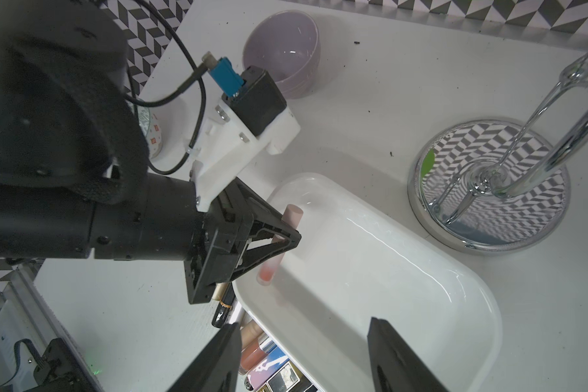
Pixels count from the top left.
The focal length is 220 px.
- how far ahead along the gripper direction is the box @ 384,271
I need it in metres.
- About 0.142 metres, forward only.
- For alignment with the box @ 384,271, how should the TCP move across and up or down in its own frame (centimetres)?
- It's 10.7 centimetres right and 9.7 centimetres down in the gripper's frame.
